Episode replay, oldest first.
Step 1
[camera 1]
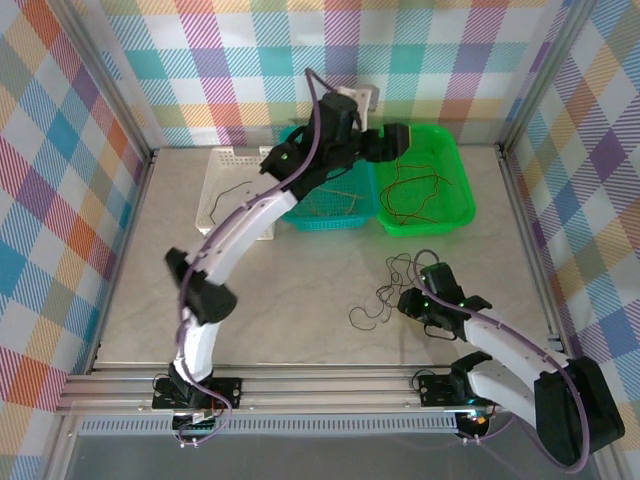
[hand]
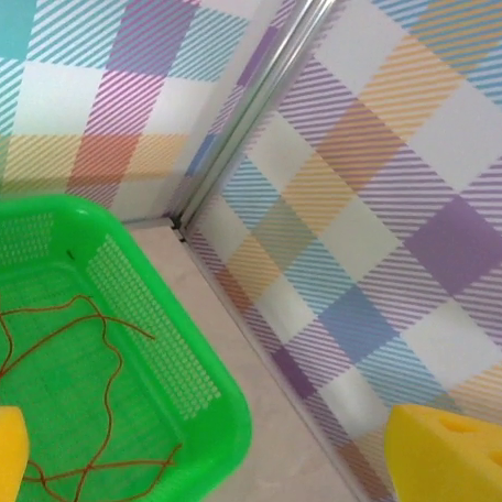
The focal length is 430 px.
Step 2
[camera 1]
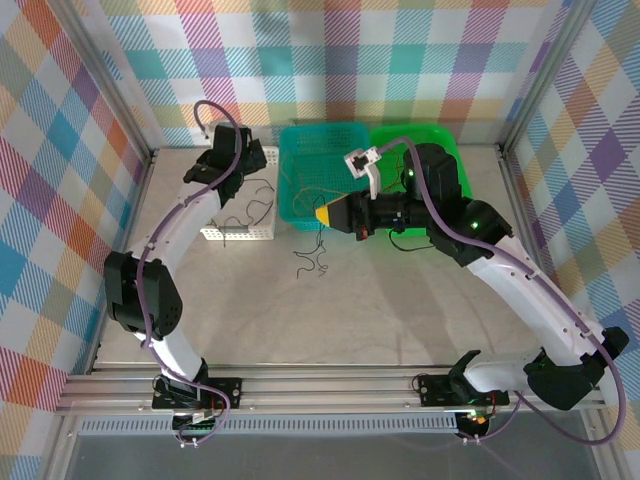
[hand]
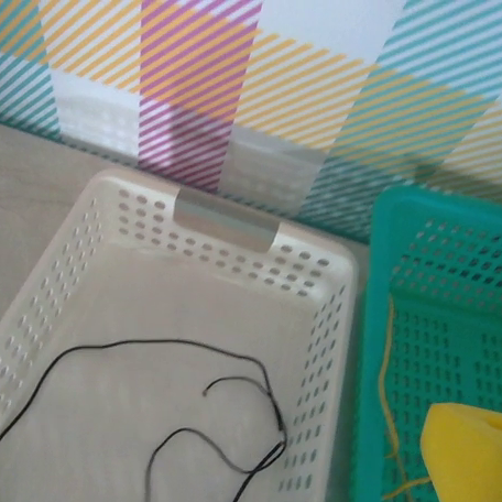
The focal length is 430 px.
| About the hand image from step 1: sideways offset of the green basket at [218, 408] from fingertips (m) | right: 0.02 |
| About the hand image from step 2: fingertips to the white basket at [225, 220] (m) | 0.24 |
